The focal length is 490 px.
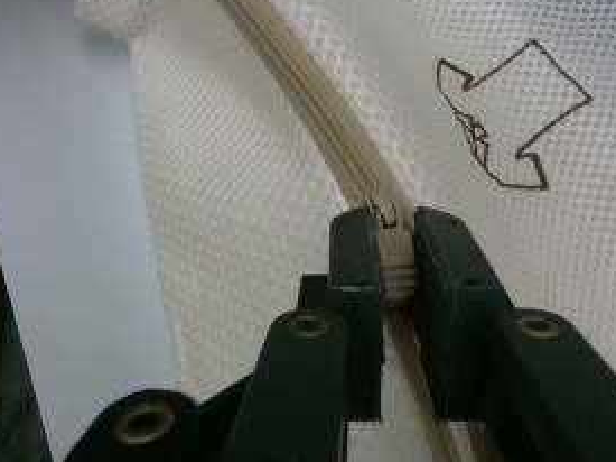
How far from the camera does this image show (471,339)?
7.2 centimetres

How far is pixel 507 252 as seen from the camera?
0.171 meters

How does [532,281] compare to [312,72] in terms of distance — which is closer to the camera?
[312,72]

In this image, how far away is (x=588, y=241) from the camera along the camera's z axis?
16.8 centimetres

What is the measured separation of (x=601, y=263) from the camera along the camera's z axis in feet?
0.541

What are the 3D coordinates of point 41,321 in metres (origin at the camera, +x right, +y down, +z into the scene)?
(-0.091, 0.031, 0.177)

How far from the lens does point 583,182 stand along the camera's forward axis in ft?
0.563

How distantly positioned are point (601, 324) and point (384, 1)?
0.152 m

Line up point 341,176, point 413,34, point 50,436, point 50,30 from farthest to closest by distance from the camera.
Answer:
point 50,30
point 413,34
point 50,436
point 341,176

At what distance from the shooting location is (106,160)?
0.685ft

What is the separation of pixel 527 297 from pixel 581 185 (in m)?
0.047

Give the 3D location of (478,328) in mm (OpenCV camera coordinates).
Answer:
(26, 15, 72)

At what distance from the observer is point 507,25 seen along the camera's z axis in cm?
19.2

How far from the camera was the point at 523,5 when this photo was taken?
19.2 cm

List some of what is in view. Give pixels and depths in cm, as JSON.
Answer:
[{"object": "drawn arrow", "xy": [502, 117], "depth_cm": 18.5}]

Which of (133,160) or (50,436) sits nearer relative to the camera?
(50,436)

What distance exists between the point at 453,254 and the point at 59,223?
6.59 inches
